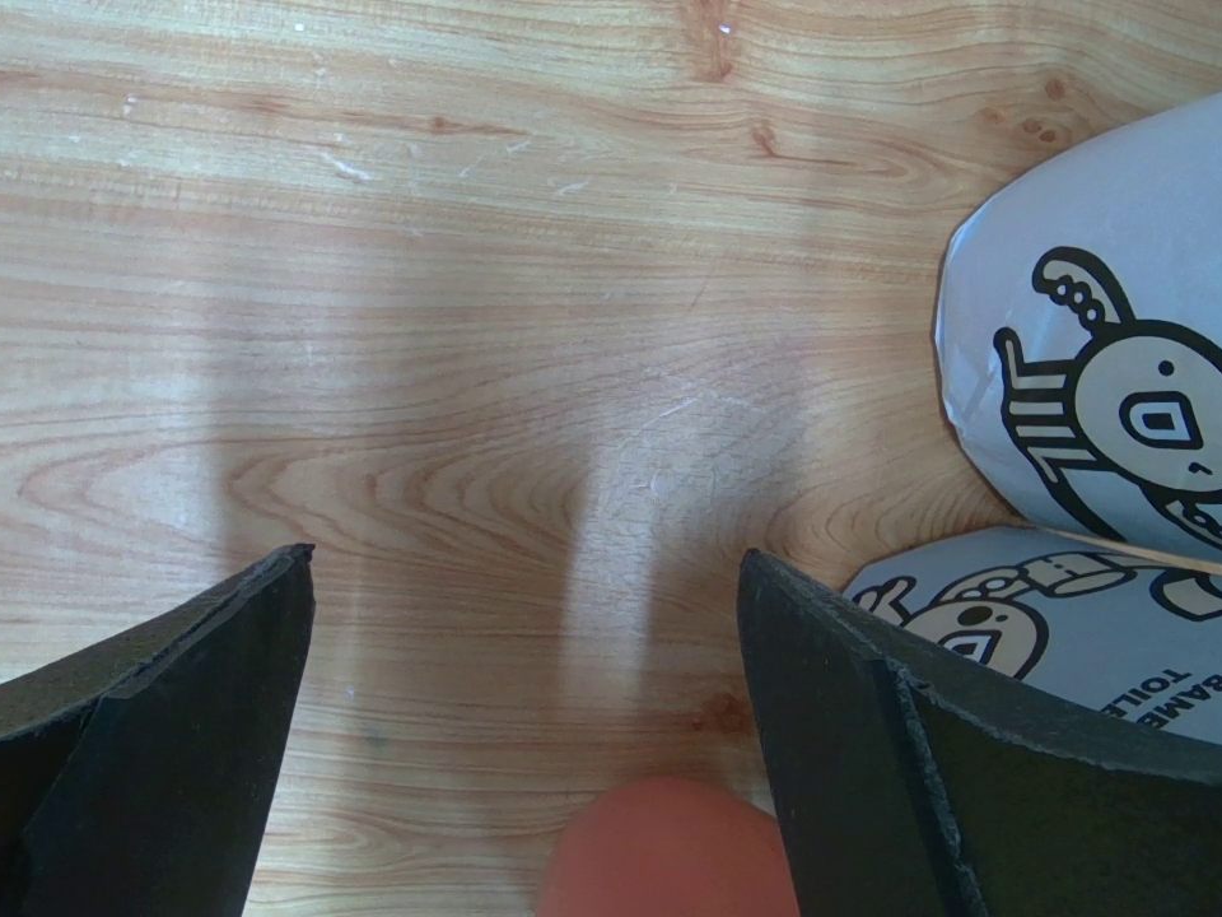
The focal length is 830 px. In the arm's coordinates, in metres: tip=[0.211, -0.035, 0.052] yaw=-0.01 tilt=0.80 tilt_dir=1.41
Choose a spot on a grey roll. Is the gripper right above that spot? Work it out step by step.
Grey roll: at (1156, 382)
Spot straight below the gripper: (495, 530)
Error right in the image ≈ 0.112 m
Error up in the image ≈ 0.035 m
Image right, in the arm's axes = (cos(yaw), sin(yaw)) = (cos(-0.01), sin(-0.01)) = (1.000, -0.010)
Image up, in the arm's axes = (-sin(yaw), cos(yaw)) = (0.010, 1.000)
Move = error right × image right + error up × image up = 0.112 × (1.000, -0.010) + 0.035 × (0.010, 1.000) = (0.112, 0.034) m
Target = tip + move = (0.211, -0.035) + (0.112, 0.034) = (0.323, -0.001) m
Distance to move = √(0.112² + 0.034²) = 0.117 m
Lined up (within 0.02 m)? 0.117 ≥ 0.02, so no
